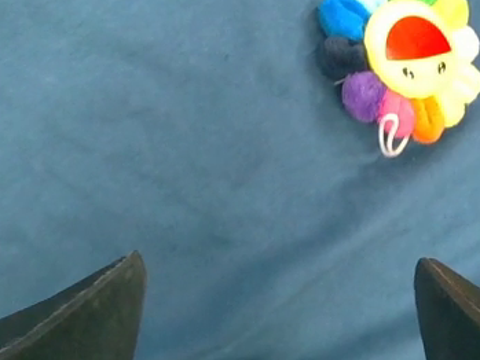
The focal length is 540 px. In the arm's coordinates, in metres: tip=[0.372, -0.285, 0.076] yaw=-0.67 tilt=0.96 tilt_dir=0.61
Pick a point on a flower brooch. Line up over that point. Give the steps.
Flower brooch: pixel (400, 44)
Spot straight below the gripper: (231, 259)
Offset right in the picture ≈ 0.060 m
Offset up in the picture ≈ 0.081 m
Picture right, in the arm's axes = (cos(yaw), sin(yaw)) = (cos(-0.67), sin(-0.67)) = (0.784, -0.621)
Picture up, in the arm's axes = (-sin(yaw), cos(yaw)) = (0.621, 0.784)
Move = offset right × picture right + offset up × picture up = 0.060 × (0.784, -0.621) + 0.081 × (0.621, 0.784) = (0.097, 0.026) m
New position = tip + move = (0.372, -0.285) + (0.097, 0.026) = (0.469, -0.259) m
Length of the move = √(0.097² + 0.026²) = 0.100 m
Lined up before the move (within 0.02 m)? 0.100 ≥ 0.02, so no
